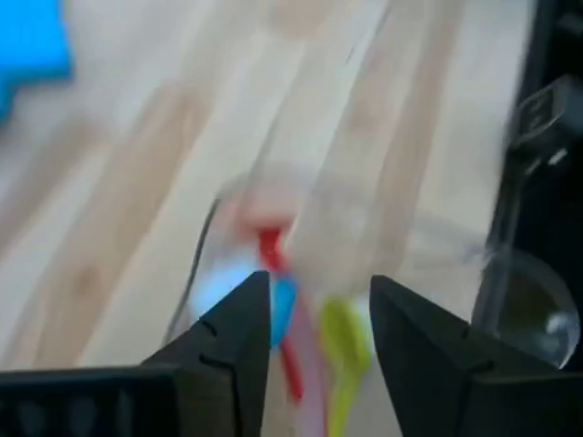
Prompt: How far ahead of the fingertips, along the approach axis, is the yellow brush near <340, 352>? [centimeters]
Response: Roughly 13 cm

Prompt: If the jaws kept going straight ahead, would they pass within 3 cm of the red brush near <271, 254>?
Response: No

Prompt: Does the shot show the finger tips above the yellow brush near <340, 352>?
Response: Yes

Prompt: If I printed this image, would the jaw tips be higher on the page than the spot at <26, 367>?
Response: Yes

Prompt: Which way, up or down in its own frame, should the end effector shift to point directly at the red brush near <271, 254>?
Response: Down

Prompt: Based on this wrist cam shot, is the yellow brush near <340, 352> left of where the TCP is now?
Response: No

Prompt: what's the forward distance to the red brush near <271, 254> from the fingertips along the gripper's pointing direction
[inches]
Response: Roughly 6 in

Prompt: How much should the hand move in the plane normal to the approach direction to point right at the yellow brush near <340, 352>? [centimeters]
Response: 2 cm to the right, then 12 cm down

